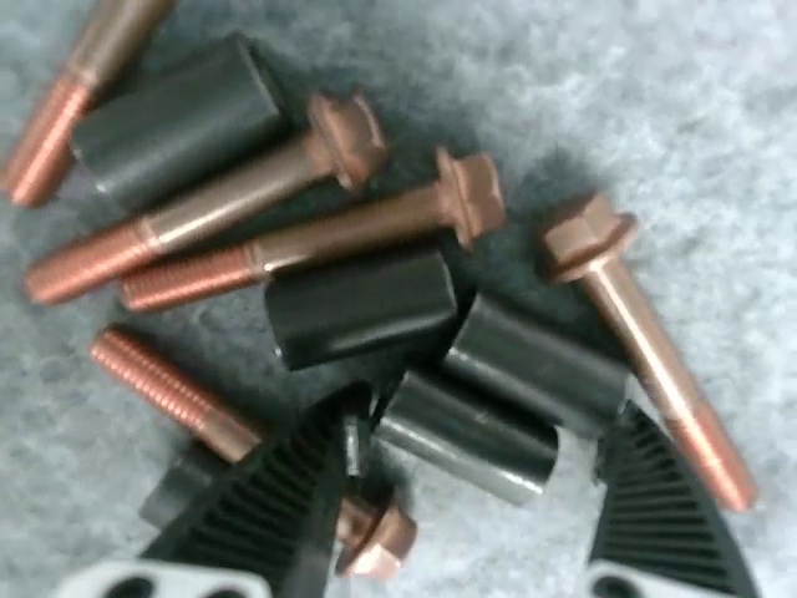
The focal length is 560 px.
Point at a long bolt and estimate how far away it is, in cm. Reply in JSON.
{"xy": [344, 146], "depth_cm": 9.4}
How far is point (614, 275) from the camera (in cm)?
10.0
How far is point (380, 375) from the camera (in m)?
0.114
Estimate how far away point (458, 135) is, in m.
0.105
